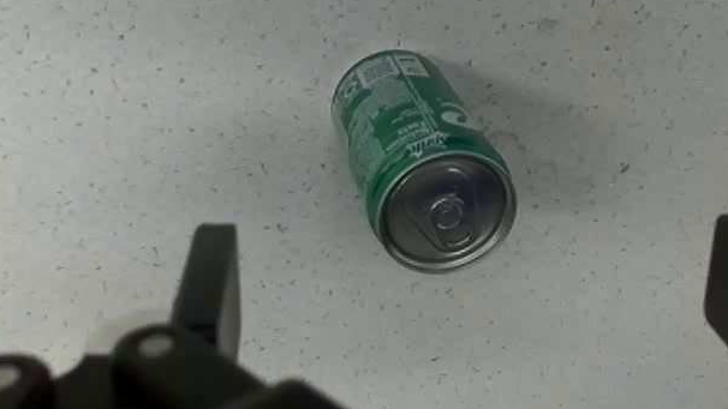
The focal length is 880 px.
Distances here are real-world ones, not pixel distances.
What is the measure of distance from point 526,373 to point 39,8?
1.121 ft

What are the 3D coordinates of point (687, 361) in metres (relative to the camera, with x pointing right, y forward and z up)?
(0.195, 0.552, -0.094)

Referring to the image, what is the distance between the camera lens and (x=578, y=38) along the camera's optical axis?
1.386 ft

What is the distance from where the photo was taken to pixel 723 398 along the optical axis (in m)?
0.576

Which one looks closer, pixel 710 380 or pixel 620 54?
pixel 620 54

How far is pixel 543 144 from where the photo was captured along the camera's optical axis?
45.0 cm

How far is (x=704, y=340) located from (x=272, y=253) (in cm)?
27.4

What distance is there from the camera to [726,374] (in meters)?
0.565

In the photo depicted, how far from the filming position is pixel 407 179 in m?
0.325

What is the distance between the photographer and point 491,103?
0.432 meters

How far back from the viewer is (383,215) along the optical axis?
331 mm

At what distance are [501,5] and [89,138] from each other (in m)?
0.201

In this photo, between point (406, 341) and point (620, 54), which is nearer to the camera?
point (620, 54)

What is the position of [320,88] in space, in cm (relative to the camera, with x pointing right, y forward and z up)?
(-2.1, 40.9, 5.5)

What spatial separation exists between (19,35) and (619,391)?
1.321 feet

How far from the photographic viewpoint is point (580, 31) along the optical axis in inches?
16.55

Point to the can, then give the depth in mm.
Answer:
(407, 121), 339 mm

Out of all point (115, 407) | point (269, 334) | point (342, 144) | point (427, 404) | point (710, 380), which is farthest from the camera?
point (710, 380)
